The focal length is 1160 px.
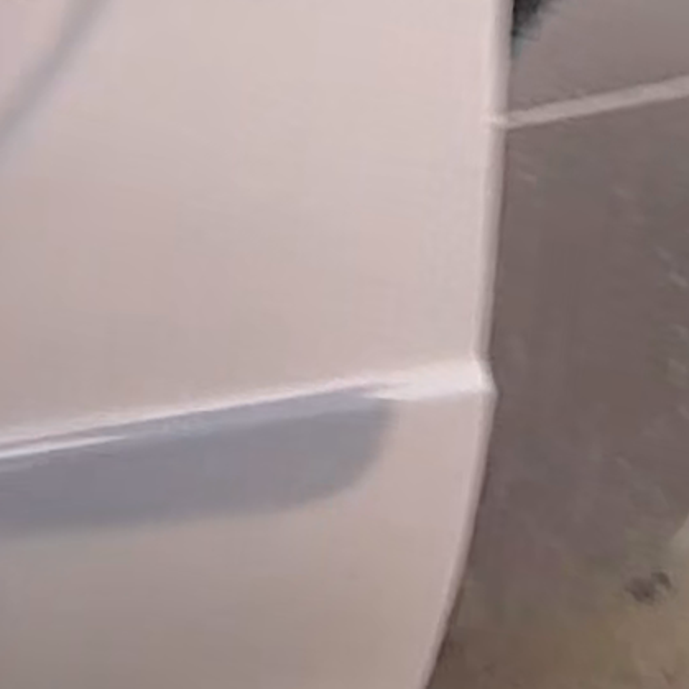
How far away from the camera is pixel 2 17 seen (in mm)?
419

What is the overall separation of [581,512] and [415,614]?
1.390 feet

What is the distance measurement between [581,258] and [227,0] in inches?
15.90

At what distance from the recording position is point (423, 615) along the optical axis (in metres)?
0.692

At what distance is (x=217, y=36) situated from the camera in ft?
1.450

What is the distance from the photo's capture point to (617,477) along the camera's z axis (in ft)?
3.342

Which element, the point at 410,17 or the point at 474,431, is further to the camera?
the point at 474,431

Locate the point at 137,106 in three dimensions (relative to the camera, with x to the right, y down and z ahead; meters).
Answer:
(-0.079, -0.091, 0.455)

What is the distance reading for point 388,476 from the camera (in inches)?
23.38

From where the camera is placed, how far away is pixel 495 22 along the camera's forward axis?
0.438 metres

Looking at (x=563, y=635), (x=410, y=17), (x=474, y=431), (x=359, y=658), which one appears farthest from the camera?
(x=563, y=635)

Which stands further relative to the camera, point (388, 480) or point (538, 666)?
point (538, 666)

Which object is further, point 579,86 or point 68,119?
point 579,86

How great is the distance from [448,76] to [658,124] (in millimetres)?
289

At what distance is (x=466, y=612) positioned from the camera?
1607 millimetres

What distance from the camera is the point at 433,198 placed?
48.8 centimetres

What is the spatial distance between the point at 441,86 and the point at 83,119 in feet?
0.453

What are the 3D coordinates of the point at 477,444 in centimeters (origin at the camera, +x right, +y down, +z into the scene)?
(6.7, 5.0, 57.5)

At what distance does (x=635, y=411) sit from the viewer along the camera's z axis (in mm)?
949

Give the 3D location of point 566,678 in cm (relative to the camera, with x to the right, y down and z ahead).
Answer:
(31.4, 47.2, 160.5)

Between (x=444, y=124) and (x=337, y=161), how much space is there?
0.046 m

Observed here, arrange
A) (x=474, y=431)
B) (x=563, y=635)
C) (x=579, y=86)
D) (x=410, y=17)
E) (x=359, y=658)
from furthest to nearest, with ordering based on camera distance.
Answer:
(x=563, y=635) > (x=359, y=658) > (x=579, y=86) > (x=474, y=431) > (x=410, y=17)

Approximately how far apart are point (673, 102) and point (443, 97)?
27.9 centimetres
